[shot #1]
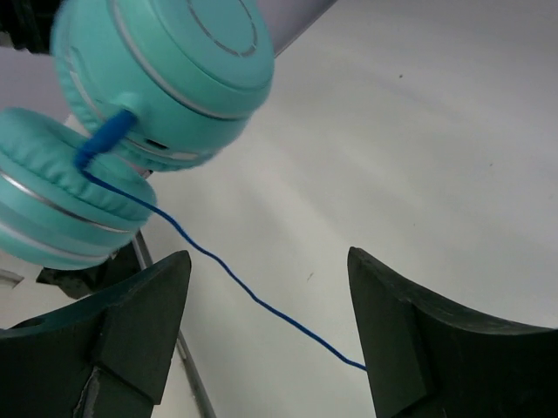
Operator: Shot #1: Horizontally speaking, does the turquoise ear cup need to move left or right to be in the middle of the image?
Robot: Right.
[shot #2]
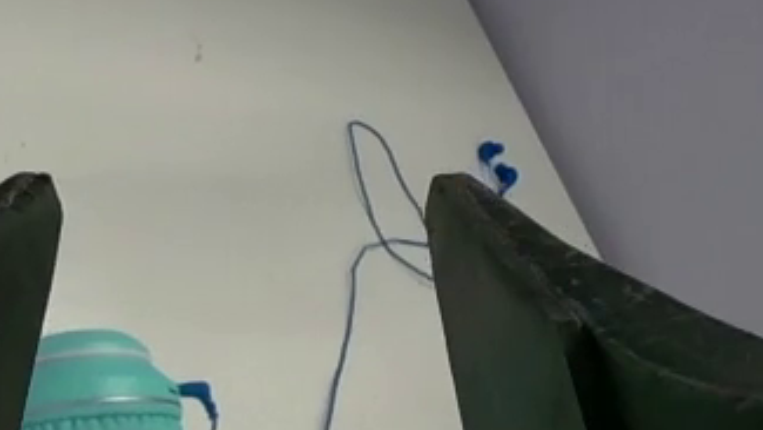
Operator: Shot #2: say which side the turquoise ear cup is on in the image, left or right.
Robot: Left.
